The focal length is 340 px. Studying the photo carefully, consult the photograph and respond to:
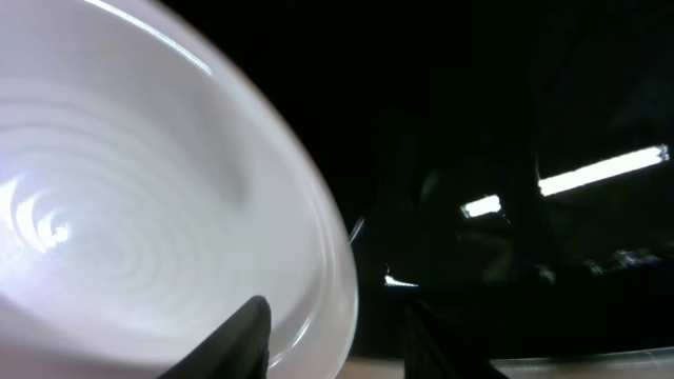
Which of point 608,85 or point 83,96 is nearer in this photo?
point 608,85

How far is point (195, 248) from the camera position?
0.420 ft

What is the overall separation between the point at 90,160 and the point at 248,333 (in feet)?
0.294

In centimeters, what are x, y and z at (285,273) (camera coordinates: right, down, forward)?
(-1.8, 3.1, 12.6)

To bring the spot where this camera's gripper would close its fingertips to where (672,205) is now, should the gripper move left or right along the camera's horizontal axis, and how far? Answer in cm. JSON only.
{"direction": "right", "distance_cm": 9.1}

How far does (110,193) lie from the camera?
0.122 m

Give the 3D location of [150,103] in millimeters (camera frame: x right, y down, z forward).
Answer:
(-57, -26, 105)

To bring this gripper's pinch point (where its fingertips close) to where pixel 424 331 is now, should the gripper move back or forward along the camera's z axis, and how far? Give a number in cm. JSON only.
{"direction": "back", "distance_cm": 2.3}

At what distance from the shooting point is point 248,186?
0.114 meters

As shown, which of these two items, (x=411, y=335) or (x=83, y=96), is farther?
(x=83, y=96)

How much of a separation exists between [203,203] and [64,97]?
0.179ft

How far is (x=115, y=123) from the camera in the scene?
4.36 inches

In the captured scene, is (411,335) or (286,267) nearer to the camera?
(411,335)

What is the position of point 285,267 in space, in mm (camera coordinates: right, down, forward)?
(-18, 29, 125)

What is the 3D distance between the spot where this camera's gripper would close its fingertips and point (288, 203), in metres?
0.039

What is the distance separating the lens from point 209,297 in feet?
0.450

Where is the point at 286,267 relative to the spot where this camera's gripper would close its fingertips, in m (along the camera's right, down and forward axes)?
(-0.017, -0.006, 0.030)

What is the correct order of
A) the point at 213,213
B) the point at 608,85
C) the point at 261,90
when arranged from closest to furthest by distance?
the point at 608,85, the point at 261,90, the point at 213,213

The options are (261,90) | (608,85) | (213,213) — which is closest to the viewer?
(608,85)

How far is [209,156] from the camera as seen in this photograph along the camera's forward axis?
111mm

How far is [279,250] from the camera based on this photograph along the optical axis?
0.123 m

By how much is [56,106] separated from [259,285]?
9.1 cm

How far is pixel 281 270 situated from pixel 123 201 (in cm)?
6.2

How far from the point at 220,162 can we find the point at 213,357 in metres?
0.065

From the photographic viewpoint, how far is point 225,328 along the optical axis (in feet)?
0.239

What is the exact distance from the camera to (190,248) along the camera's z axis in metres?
0.128

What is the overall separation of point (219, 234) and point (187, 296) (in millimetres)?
35
